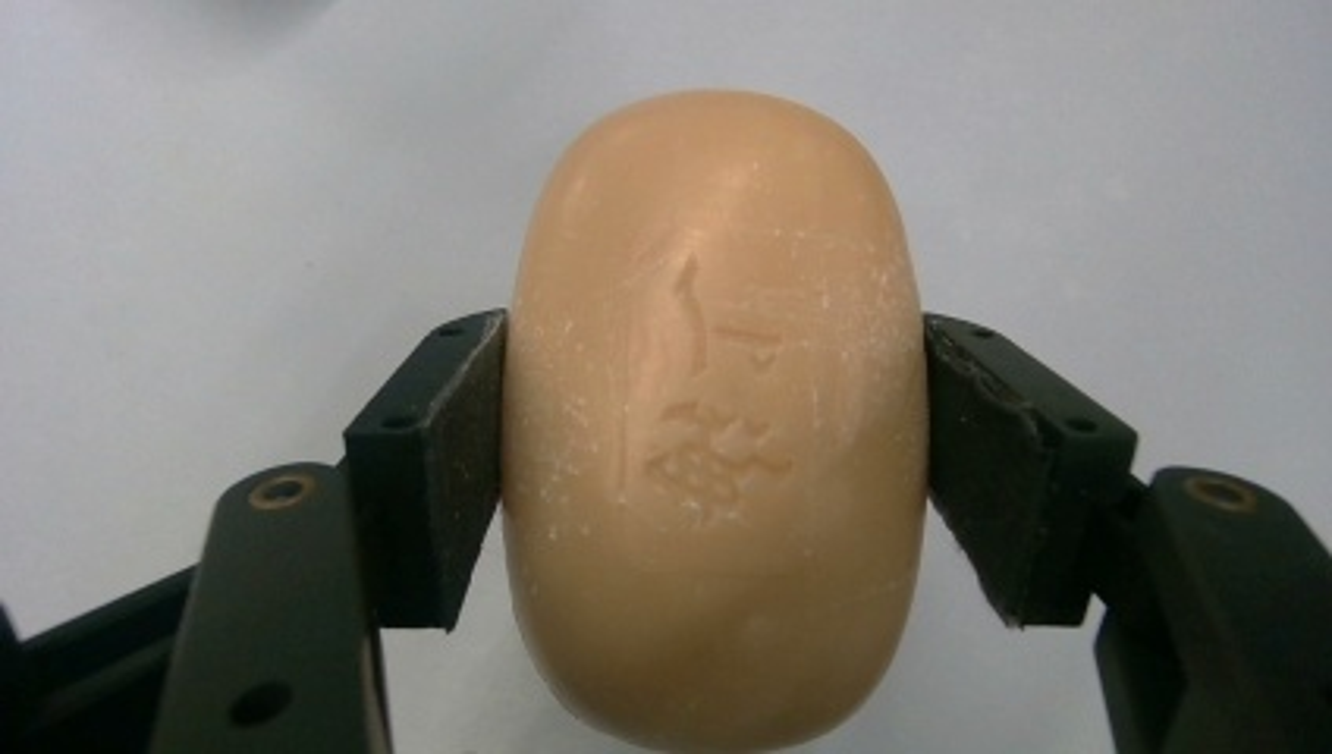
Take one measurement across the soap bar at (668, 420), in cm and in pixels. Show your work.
Real size ≈ 5.7 cm
Endpoints: (504, 420), (925, 420)
Apparent size = 925 - 504 = 421 px
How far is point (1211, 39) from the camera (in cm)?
19.4
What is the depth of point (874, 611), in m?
0.086
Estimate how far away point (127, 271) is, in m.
0.183
